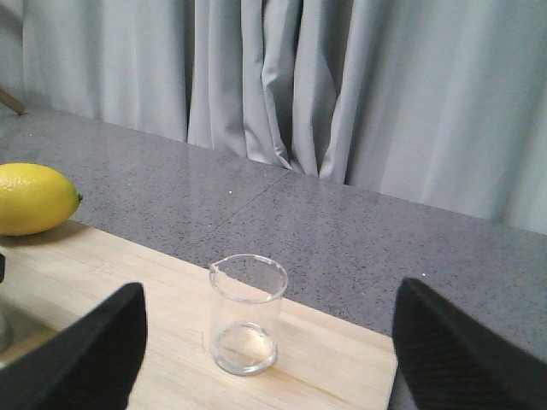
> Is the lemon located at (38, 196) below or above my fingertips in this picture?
above
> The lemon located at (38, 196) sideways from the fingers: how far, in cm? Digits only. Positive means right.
-19.8
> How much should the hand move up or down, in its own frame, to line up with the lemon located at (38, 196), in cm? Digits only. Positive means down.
5.5
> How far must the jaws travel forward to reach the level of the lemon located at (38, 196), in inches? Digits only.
9.4
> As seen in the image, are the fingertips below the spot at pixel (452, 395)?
no
